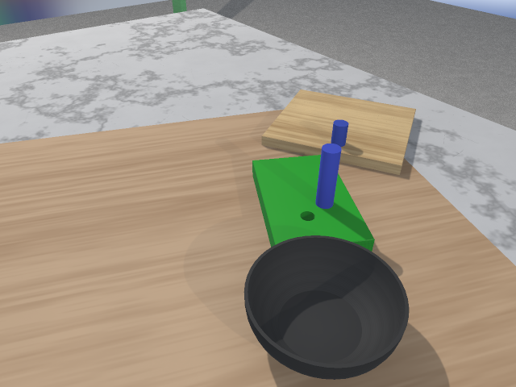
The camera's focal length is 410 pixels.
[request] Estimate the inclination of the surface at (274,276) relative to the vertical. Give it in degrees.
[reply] 36
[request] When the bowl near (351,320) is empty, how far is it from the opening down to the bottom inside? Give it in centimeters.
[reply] 3.2
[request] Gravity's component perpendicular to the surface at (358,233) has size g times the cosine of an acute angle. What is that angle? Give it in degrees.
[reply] 0
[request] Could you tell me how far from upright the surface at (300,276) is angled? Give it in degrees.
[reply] 49
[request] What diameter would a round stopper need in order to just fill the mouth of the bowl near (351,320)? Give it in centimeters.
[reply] 9.3
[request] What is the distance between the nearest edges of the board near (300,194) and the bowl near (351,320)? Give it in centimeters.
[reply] 0.9
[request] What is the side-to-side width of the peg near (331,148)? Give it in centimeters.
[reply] 1.5
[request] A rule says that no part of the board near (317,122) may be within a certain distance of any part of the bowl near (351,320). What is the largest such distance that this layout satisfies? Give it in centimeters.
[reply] 15.1
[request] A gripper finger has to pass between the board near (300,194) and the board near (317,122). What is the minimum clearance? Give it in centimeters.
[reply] 1.8
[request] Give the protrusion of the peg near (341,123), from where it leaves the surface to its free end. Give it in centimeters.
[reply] 2.4
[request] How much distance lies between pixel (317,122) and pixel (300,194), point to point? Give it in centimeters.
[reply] 14.6
